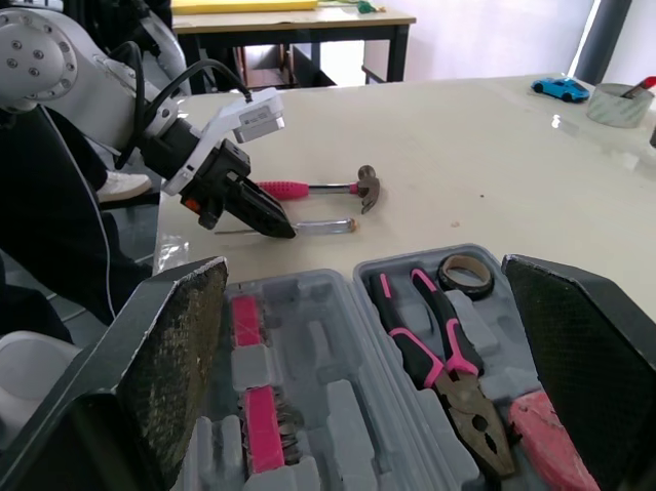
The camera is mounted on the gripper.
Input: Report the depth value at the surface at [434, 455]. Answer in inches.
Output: About 8.0 inches
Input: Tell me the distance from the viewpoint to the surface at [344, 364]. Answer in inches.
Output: About 10.0 inches
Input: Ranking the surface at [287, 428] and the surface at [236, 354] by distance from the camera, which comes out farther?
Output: The surface at [236, 354]
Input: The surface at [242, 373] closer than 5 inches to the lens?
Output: No
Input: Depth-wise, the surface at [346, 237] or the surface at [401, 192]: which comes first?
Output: The surface at [346, 237]
